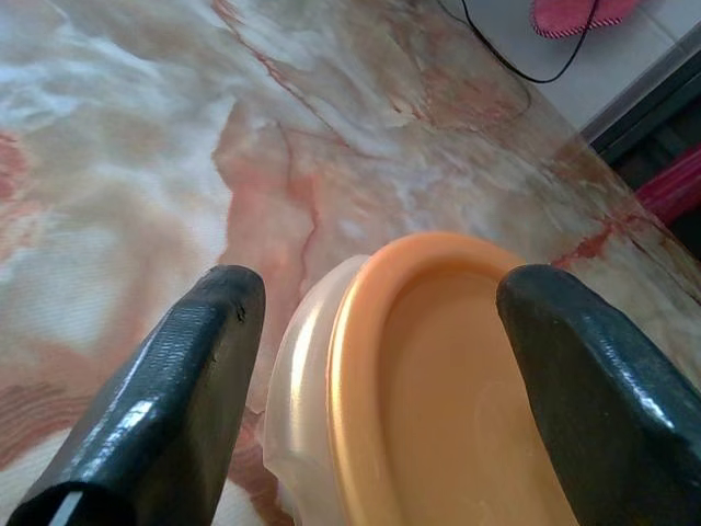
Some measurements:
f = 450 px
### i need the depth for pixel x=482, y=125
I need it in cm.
43.1 centimeters

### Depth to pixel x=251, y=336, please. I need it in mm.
96 millimeters

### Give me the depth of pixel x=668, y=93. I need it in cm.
73.9 centimeters

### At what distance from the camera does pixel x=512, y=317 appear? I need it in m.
0.096 meters

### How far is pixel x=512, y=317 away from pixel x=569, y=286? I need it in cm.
1.5 centimeters

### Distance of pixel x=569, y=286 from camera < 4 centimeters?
nope

